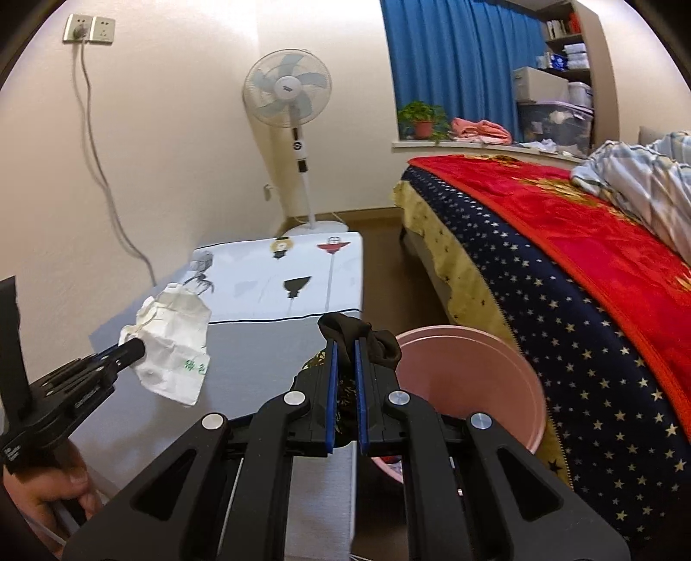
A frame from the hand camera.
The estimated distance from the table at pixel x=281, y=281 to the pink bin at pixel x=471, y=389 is 0.409 m.
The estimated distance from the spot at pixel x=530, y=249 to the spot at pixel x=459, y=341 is 0.174 m.
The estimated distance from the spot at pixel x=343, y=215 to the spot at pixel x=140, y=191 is 1.317 m.
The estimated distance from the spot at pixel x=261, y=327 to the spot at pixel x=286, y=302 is 0.069 m.
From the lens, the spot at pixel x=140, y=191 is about 0.456 m away.
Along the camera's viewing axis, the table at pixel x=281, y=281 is 0.526 m out.
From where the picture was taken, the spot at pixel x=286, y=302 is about 0.460 m away.
